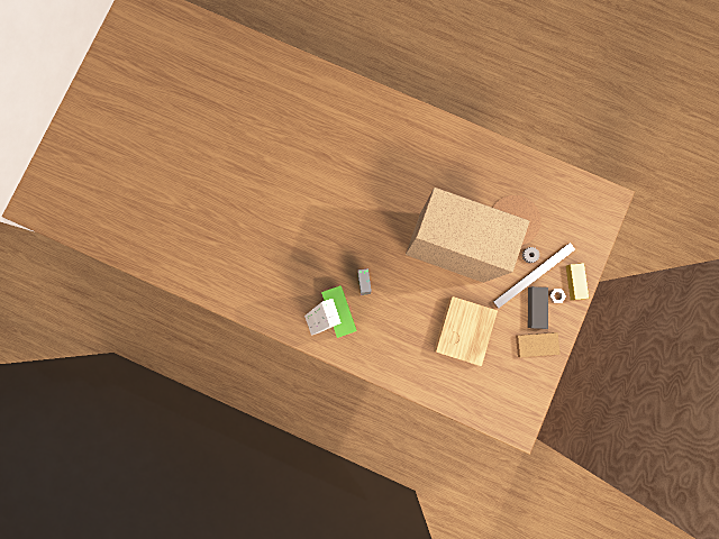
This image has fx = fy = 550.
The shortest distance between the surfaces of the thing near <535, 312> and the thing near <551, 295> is 0.9 cm.
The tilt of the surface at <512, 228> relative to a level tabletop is 0 degrees.
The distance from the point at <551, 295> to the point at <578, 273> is 6.6 cm.
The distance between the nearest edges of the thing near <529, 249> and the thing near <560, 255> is 1.2 cm.
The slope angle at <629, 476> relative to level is 90 degrees.
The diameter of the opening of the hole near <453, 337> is 2.4 cm.
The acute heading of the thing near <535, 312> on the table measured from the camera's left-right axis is 87 degrees.
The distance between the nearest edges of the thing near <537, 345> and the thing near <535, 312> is 0.9 cm.
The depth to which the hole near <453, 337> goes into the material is 0.4 cm.
